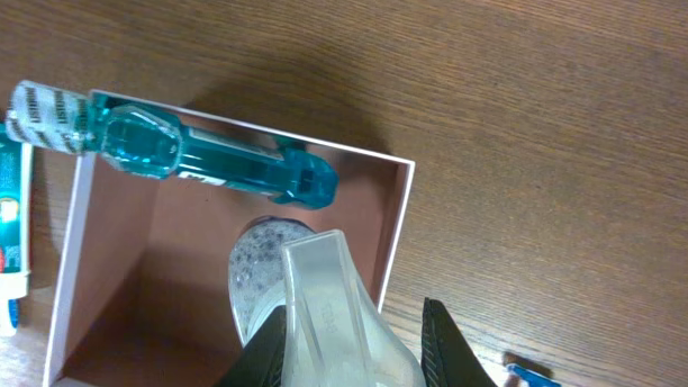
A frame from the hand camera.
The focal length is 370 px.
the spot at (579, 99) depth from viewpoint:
28.6 centimeters
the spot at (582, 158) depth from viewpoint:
28.9 centimeters
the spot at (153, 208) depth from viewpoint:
30.4 centimeters
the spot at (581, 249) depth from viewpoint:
29.5 centimeters
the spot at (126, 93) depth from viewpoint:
29.9 centimeters
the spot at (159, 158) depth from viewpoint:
19.2 centimeters
